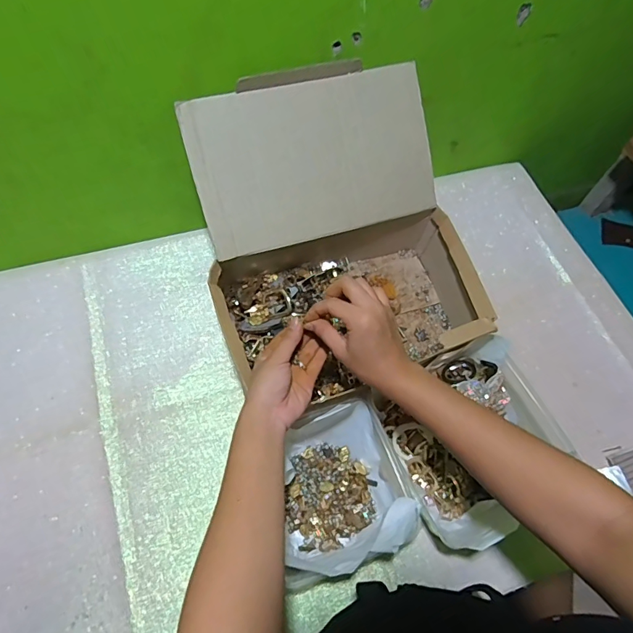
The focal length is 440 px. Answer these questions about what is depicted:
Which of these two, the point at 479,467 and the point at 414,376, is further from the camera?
the point at 414,376

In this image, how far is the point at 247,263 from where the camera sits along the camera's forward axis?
604 millimetres

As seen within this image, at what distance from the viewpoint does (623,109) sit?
0.877 meters

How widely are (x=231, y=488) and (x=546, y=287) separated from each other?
58.2cm

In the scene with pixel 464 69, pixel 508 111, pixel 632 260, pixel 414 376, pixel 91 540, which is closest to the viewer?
pixel 414 376

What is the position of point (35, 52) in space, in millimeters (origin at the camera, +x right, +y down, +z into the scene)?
(-275, -258, 431)

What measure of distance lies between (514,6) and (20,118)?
2.020 feet

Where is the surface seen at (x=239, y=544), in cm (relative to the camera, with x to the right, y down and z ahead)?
(-5.9, 17.5, 33.8)

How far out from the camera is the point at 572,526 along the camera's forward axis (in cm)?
33.0

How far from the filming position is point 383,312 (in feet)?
1.422

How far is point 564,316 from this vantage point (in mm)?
677

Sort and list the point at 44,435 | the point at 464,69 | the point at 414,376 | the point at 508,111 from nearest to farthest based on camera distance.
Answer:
the point at 414,376, the point at 44,435, the point at 464,69, the point at 508,111

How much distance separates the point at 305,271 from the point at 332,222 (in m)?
0.093

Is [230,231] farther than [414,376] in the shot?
Yes

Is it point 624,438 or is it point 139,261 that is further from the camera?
point 139,261

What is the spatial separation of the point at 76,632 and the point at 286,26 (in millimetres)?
694

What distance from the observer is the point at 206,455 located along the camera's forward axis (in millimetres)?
551

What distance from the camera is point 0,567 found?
47.9 centimetres

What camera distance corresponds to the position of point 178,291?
2.185 feet

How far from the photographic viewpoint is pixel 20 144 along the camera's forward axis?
0.511 m

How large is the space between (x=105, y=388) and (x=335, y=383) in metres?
0.303

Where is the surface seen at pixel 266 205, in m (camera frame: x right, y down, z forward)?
(-0.064, -0.144, 0.571)

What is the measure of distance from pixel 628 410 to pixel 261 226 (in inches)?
22.03
